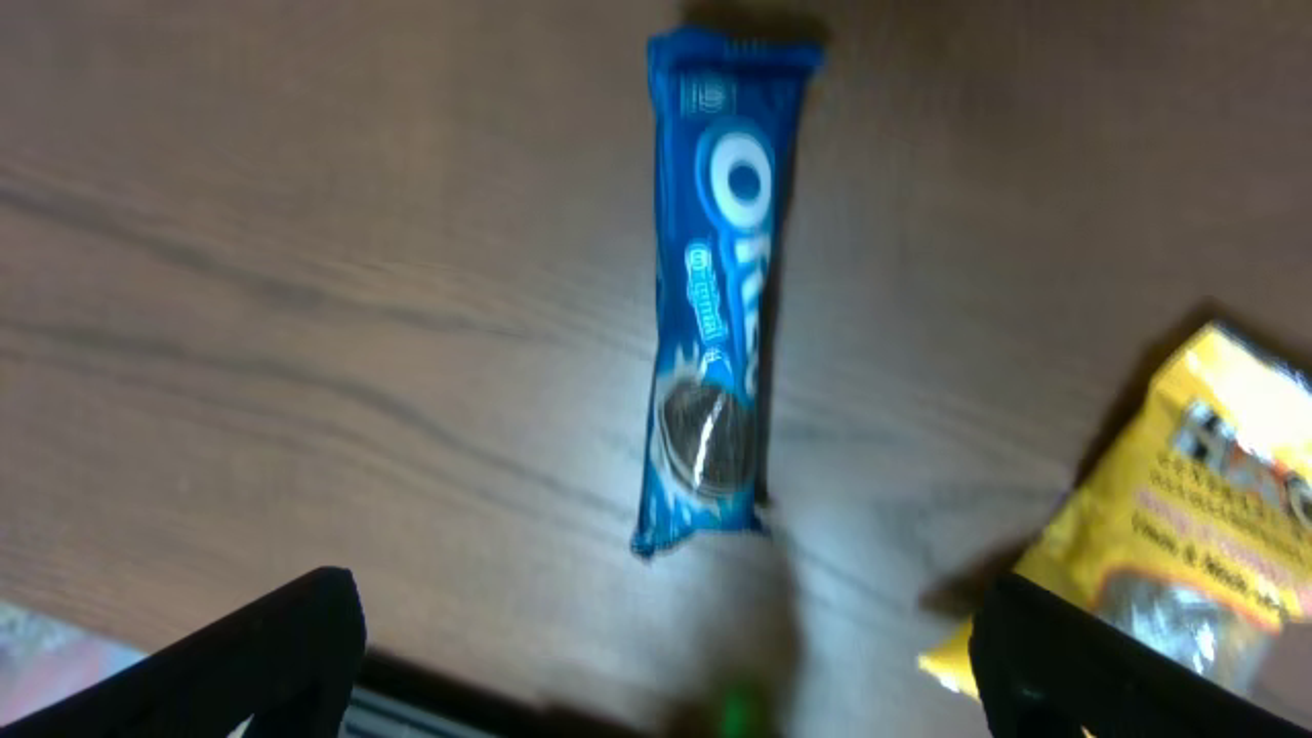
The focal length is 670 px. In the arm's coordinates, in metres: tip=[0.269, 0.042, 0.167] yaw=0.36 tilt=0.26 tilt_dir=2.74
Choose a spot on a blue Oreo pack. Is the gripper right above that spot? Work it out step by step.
Blue Oreo pack: at (716, 308)
Spot straight below the gripper: (733, 361)
Error right in the picture ≈ -0.006 m
Error up in the picture ≈ 0.018 m
Picture right, in the arm's axes = (cos(yaw), sin(yaw)) = (cos(0.36), sin(0.36)) = (0.936, 0.352)
Picture up, in the arm's axes = (-sin(yaw), cos(yaw)) = (-0.352, 0.936)
Move = error right · picture right + error up · picture up = -0.006 · (0.936, 0.352) + 0.018 · (-0.352, 0.936) = (-0.012, 0.015) m
Goal = tip + move = (0.269, 0.042) + (-0.012, 0.015) = (0.257, 0.057) m
Distance to move = √((-0.012)² + 0.015²) = 0.019 m
Lined up (within 0.02 m)? 0.019 < 0.02, so yes
